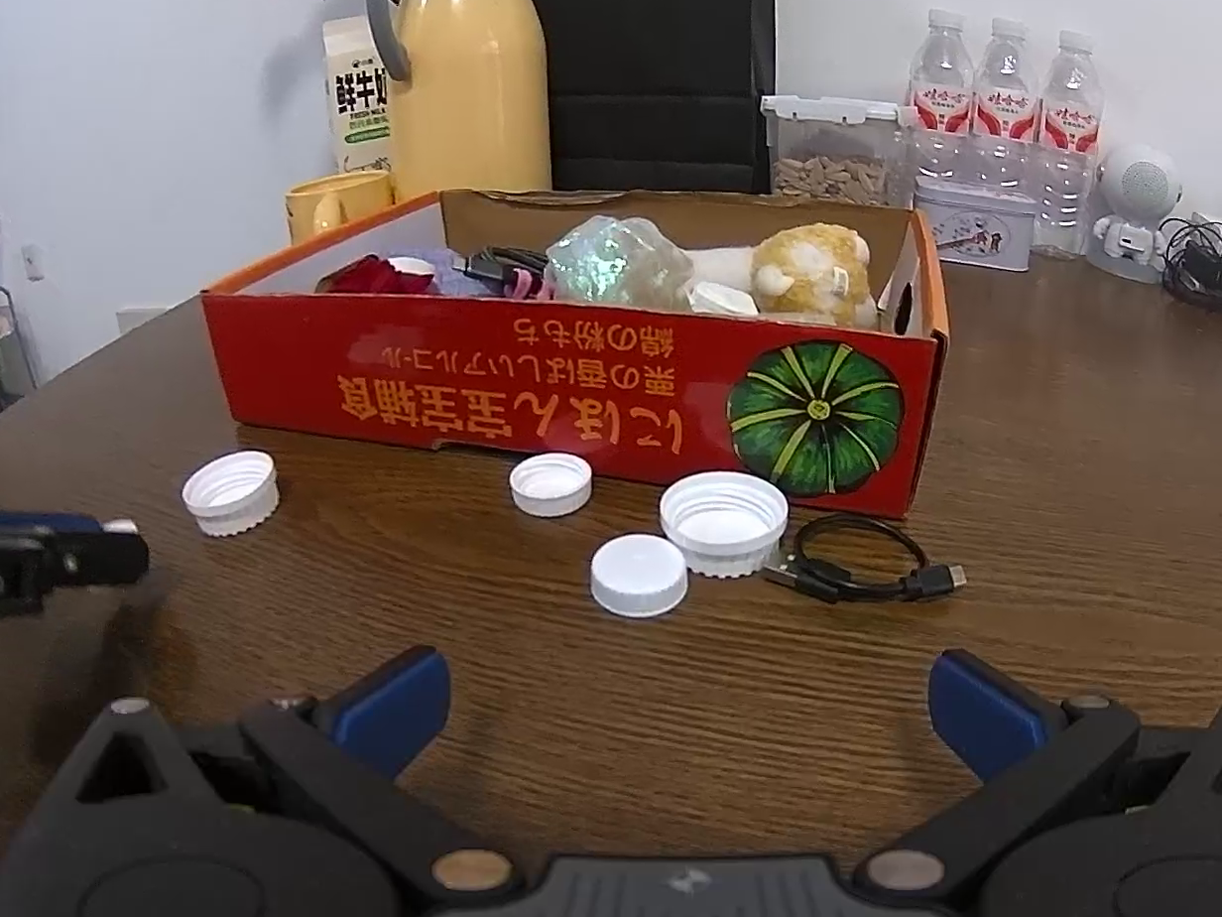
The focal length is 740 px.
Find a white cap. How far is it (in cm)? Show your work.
Position in the image: (638, 571)
Edges: (591, 576), (686, 576)
Span in pixels = 686 - 591 = 95 px
Real span: about 2.9 cm
Distance from the camera = focal length * real span / span in pixels = 740 * 2.9 / 95 = 22.6 cm
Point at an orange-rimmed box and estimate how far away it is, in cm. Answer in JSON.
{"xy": [654, 396], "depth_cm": 25.7}
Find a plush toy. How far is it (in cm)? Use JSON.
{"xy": [808, 275], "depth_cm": 31.6}
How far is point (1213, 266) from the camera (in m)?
0.552
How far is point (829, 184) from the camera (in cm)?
58.0
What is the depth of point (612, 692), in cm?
19.5
